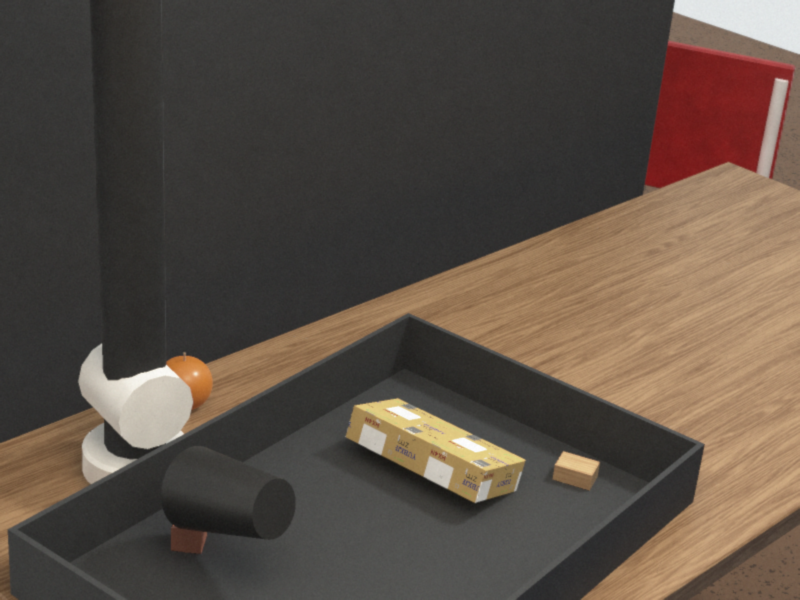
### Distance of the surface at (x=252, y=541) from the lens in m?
From the viewpoint of this photo, the surface at (x=252, y=541) is 1.6 meters away.

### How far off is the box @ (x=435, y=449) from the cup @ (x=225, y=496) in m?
The cup @ (x=225, y=496) and the box @ (x=435, y=449) are 0.3 meters apart.

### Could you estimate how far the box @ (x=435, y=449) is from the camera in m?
Seen from the camera, the box @ (x=435, y=449) lies at a depth of 1.6 meters.

